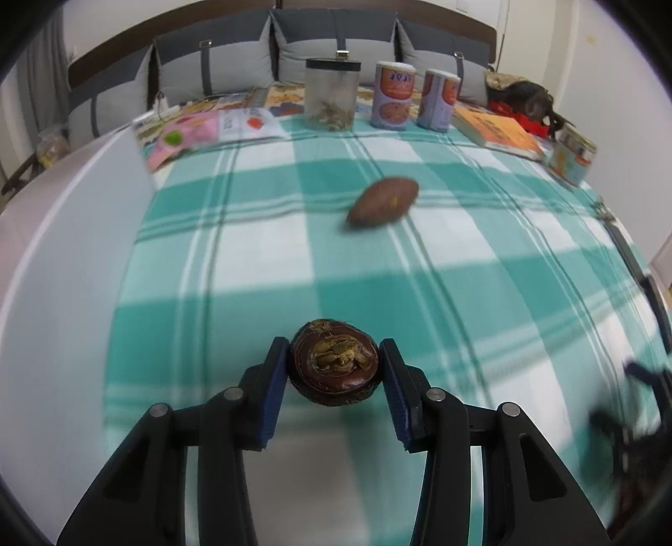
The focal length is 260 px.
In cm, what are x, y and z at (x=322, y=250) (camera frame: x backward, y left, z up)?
(-20.4, 0.8, 2.1)

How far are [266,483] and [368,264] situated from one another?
16.6 cm

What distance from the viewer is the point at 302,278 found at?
0.616ft

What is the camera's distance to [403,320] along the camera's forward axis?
16.9cm

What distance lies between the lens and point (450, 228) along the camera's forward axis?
0.229m

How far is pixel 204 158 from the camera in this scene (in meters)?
0.307

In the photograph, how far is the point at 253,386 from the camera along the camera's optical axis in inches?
3.06

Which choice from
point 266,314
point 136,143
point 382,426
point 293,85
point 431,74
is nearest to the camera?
point 382,426

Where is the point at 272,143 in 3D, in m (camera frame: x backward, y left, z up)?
(-0.328, 0.085, 0.192)

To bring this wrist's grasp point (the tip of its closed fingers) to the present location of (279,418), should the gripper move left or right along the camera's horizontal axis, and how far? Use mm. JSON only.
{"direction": "left", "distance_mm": 30}

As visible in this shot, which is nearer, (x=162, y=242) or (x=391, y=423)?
(x=391, y=423)

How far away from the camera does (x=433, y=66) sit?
873 millimetres

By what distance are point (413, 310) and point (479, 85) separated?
145.9 cm

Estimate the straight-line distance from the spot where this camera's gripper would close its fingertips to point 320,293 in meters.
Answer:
0.056

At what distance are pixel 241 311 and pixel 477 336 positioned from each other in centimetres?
16.7

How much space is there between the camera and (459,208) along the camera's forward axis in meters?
0.250

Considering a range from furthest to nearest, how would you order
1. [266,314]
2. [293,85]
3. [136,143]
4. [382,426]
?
1. [293,85]
2. [136,143]
3. [266,314]
4. [382,426]

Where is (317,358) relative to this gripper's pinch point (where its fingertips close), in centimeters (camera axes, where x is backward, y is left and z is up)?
(2.7, 0.6, 0.2)

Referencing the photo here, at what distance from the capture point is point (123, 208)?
0.609ft

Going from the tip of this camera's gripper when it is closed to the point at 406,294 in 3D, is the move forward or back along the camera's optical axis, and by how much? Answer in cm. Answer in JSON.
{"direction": "forward", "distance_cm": 5.1}

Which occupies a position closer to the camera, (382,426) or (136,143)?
(382,426)

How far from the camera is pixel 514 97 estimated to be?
83.7cm

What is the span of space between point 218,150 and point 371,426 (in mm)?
384

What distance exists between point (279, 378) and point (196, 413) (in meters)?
0.034

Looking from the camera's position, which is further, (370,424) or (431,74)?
(431,74)

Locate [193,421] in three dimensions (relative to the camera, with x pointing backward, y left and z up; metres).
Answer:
(-0.063, 0.043, -0.044)

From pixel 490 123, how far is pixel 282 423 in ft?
2.073
